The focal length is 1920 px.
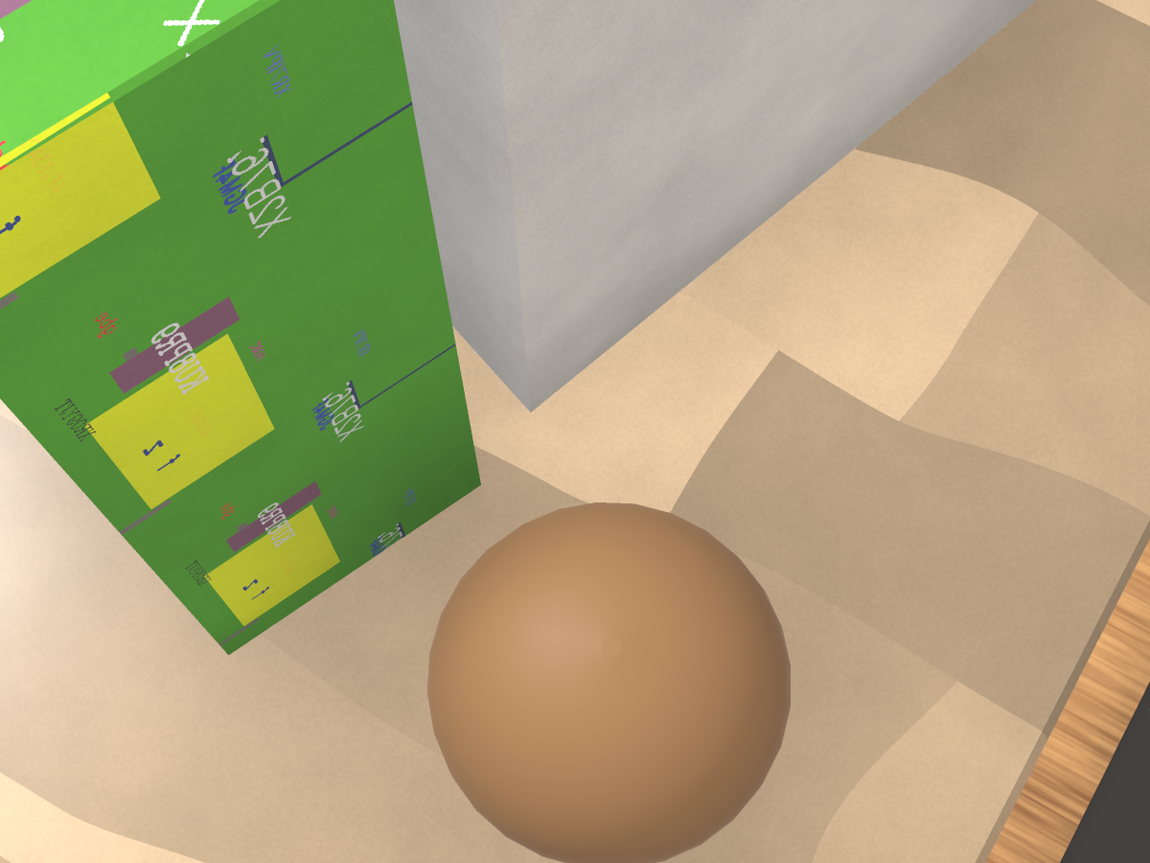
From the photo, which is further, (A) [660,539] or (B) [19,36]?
(A) [660,539]

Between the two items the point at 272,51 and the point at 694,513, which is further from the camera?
the point at 694,513

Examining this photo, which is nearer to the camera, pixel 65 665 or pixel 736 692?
pixel 736 692

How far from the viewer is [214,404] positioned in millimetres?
279

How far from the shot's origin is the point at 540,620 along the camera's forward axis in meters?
0.327

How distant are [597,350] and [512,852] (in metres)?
0.105

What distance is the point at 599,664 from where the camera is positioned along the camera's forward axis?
0.322 meters

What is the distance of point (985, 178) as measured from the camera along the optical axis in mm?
422

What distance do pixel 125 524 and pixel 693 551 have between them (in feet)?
0.327

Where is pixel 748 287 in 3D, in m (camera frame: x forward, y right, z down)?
(0.415, 0.038, -0.031)

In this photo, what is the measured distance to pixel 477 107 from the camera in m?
0.287

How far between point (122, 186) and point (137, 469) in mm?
77

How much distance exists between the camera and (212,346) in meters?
0.263

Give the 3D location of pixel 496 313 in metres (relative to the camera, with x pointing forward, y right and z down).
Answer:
(0.369, -0.015, -0.023)

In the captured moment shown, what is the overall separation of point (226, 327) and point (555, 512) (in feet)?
0.344

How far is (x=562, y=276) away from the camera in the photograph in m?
0.351

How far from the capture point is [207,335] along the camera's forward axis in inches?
10.18
